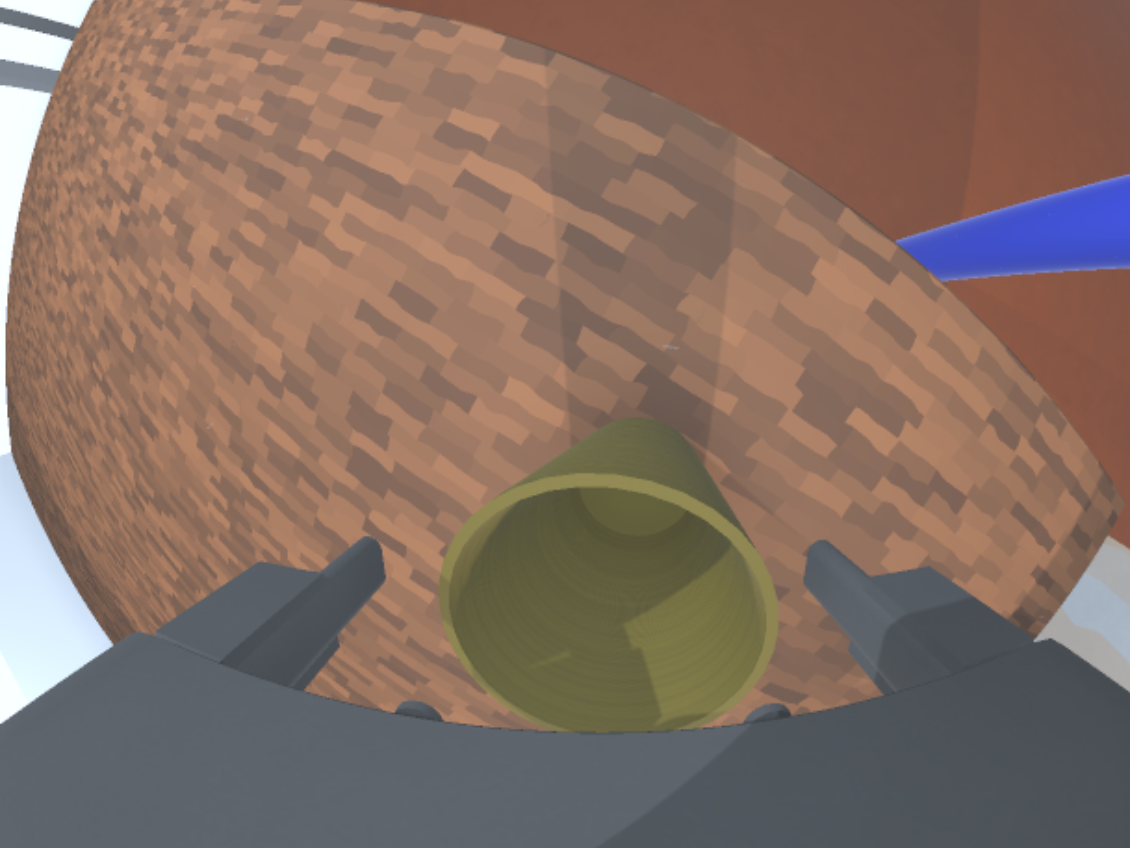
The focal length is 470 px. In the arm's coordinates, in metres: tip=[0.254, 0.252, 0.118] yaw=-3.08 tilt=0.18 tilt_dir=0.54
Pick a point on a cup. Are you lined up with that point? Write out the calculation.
Cup: at (611, 591)
Going straight down, the gripper lands at: (633, 444)
Offset right in the image ≈ -0.004 m
Offset up in the image ≈ -0.049 m
Image right, in the arm's axes = (cos(yaw), sin(yaw)) = (cos(-3.08), sin(-3.08)) = (-0.998, -0.062)
Image up, in the arm's axes = (-sin(yaw), cos(yaw)) = (0.062, -0.998)
Move = offset right × image right + offset up × image up = -0.004 × (-0.998, -0.062) + (-0.049) × (0.062, -0.998) = (0.001, 0.049) m
Target = tip + move = (0.254, 0.252) + (0.001, 0.049) = (0.255, 0.301) m
Distance to move = √(0.001² + 0.049²) = 0.049 m
Lined up (within 0.02 m)? 0.049 ≥ 0.02, so no
